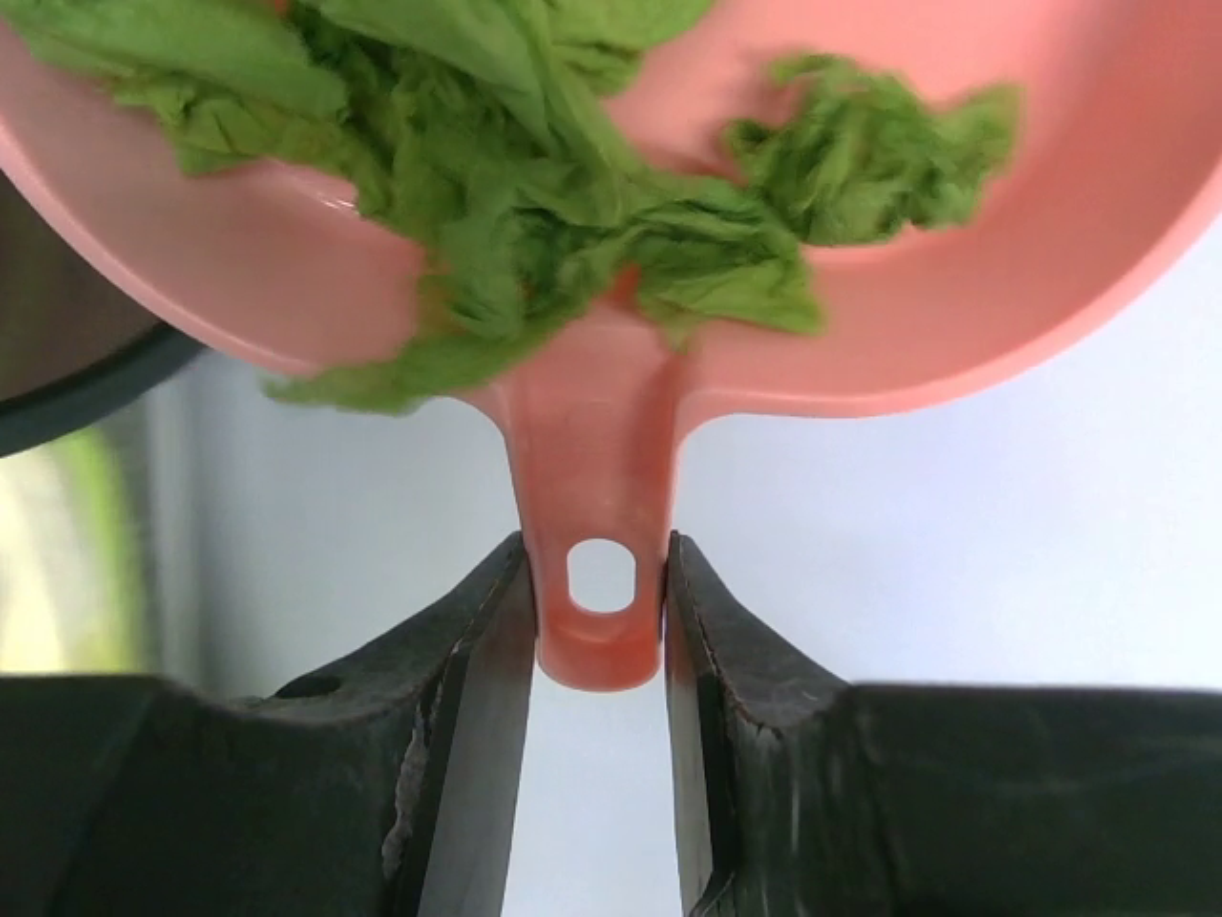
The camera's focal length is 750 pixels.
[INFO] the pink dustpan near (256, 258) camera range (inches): 4
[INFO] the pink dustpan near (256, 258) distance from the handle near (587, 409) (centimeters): 5
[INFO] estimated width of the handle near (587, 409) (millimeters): 26
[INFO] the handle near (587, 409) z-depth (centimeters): 12
